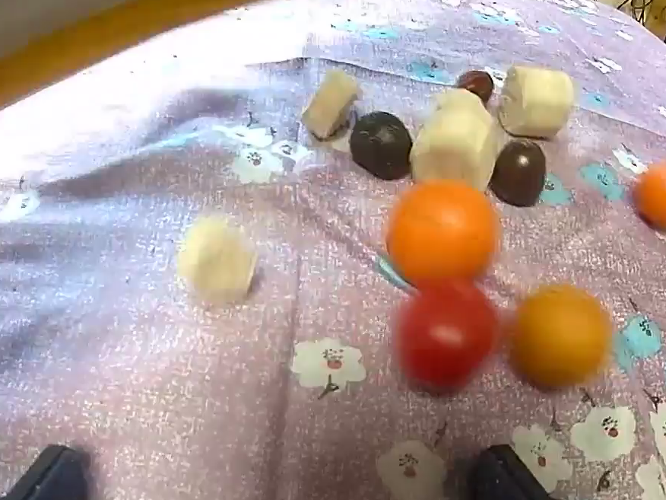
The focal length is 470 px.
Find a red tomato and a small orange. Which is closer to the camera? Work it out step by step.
Red tomato: pixel (445, 323), depth ≈ 10.8 cm
Small orange: pixel (442, 234), depth ≈ 13.0 cm
Depths: 10.8 < 13.0
Answer: red tomato
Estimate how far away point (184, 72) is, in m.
0.232
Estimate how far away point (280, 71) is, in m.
0.228
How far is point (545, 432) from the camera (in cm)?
11.4
